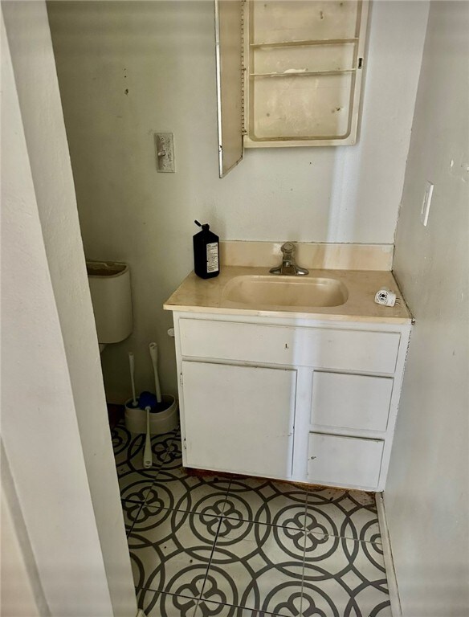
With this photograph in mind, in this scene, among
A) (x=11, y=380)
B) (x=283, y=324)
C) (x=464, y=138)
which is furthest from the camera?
(x=283, y=324)

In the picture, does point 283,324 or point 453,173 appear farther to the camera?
point 283,324

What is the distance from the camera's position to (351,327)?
137cm

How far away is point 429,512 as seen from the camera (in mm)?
1064

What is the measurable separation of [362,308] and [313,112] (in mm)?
740

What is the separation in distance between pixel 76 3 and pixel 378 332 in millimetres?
1594

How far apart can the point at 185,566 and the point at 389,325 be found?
1040 millimetres

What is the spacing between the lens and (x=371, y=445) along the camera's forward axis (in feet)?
4.98

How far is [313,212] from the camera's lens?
169cm

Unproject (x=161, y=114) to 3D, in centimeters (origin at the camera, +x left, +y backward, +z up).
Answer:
(28, -166, 75)

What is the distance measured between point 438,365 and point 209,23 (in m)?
1.36

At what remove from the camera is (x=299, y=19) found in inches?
57.0

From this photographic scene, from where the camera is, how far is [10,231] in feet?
2.41

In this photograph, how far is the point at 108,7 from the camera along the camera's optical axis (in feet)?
5.12

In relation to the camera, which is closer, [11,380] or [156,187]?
[11,380]

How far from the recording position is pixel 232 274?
173 centimetres

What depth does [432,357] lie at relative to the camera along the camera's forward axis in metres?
1.13

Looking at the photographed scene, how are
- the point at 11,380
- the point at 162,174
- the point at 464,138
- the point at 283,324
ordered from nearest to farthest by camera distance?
the point at 11,380 < the point at 464,138 < the point at 283,324 < the point at 162,174

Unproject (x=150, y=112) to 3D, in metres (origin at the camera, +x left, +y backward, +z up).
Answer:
(0.32, -1.66, 0.76)

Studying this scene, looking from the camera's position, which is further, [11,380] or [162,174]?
[162,174]

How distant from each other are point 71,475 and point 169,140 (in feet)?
4.18

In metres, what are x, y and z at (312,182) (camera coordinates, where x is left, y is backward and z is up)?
(-0.30, -1.65, 0.48)

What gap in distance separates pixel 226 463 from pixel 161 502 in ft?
0.98
